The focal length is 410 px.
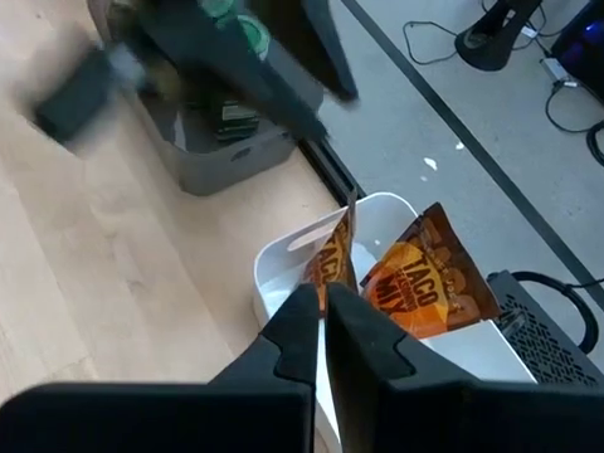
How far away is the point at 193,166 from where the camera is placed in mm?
318

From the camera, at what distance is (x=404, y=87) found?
172.1 cm

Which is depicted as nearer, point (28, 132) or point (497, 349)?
point (497, 349)

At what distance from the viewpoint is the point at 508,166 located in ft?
5.43

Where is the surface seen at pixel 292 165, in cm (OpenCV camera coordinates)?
(-1.0, -6.1, 41.0)

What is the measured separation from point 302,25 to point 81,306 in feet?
0.86

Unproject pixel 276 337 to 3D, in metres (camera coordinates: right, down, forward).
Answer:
(-0.005, 0.020, 0.072)

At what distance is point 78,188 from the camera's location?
1.139ft

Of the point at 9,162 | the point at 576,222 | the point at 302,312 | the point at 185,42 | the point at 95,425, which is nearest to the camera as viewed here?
the point at 95,425

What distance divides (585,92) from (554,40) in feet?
1.11

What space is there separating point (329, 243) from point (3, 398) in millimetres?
255

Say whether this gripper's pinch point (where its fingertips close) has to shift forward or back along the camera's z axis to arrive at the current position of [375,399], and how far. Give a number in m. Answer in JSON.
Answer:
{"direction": "back", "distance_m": 0.044}

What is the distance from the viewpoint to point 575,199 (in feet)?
5.45

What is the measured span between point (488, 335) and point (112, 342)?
11.00 inches

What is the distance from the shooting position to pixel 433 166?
5.136 ft

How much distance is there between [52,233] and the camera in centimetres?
32.6

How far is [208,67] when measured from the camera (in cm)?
15.5

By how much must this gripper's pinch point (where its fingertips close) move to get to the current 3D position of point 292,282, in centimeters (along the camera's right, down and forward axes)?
(-1.3, 2.9, 24.1)

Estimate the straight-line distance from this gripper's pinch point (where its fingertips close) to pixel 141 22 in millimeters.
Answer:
127

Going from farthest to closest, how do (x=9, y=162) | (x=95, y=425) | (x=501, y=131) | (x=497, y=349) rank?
1. (x=501, y=131)
2. (x=9, y=162)
3. (x=497, y=349)
4. (x=95, y=425)

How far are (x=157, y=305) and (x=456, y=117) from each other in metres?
1.66

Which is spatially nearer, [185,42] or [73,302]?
[185,42]

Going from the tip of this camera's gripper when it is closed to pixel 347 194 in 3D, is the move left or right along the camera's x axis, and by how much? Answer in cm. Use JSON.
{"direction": "right", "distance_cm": 3.8}

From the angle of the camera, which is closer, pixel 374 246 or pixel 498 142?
pixel 374 246

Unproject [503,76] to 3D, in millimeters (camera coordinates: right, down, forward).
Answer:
(918, -686, 1898)

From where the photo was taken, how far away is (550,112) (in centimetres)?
185.6

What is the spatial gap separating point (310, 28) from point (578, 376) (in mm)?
765
